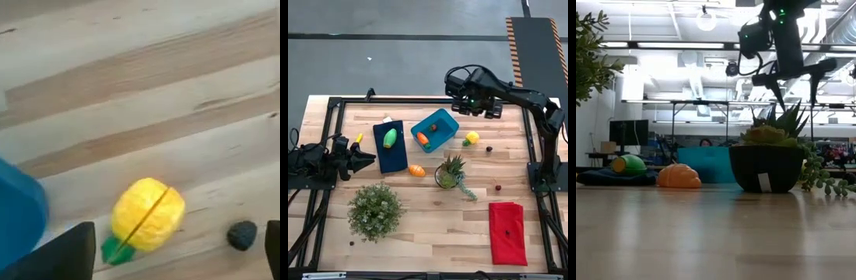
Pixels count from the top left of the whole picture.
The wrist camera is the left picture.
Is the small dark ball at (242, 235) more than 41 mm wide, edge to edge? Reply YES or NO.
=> NO
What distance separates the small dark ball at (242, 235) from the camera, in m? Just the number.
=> 0.269
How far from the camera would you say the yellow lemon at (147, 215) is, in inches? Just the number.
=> 8.9
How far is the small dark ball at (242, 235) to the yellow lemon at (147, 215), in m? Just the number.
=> 0.092
